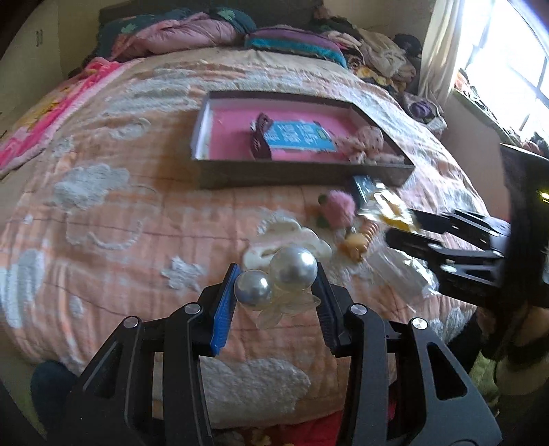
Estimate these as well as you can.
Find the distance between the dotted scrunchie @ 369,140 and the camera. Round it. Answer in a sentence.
It's about 11 inches away.

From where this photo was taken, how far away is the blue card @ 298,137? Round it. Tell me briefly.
Estimated at 12 inches.

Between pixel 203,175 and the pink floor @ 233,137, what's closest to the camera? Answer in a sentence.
I'd say pixel 203,175.

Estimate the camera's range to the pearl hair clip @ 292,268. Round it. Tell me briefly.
Maybe 4 inches.

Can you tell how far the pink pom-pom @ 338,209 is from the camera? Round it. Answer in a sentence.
It's 8 inches away.

